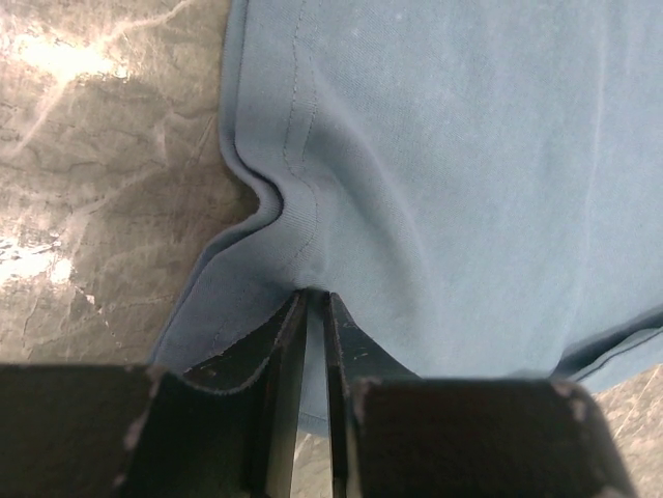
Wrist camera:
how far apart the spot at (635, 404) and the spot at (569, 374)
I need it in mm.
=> approx. 127 millimeters
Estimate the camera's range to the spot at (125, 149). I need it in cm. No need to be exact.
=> approx. 11 centimeters
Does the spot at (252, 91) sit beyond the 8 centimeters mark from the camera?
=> yes
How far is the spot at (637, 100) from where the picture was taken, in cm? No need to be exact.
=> approx. 21 centimeters
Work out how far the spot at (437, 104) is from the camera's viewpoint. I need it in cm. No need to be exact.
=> approx. 16 centimeters
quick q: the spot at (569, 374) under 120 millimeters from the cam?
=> no
